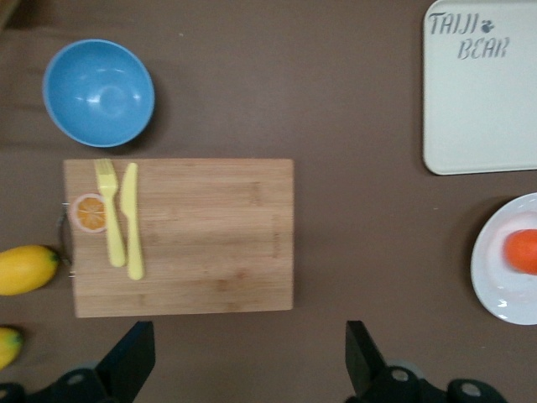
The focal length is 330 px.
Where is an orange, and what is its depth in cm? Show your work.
Position in the image: (521, 243)
Edge pixels: (520, 230), (520, 270)
Size in the image = 270 - 230 = 40 px
Real size ≈ 6.5 cm
Distance = focal length · real size / size in the image = 330 · 6.5 / 40 = 53.6 cm
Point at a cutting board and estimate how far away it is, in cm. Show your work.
Position in the image: (215, 217)
Edge pixels: (72, 239), (292, 234)
Size in the image = √((292 - 72)² + (239 - 234)²) = 220 px
Real size ≈ 32.7 cm
Distance = focal length · real size / size in the image = 330 · 32.7 / 220 = 49.1 cm
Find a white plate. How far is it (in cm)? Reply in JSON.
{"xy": [506, 291], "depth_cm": 55.6}
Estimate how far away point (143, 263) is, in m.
0.488
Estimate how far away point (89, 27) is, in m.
0.454
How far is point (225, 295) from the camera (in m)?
0.506
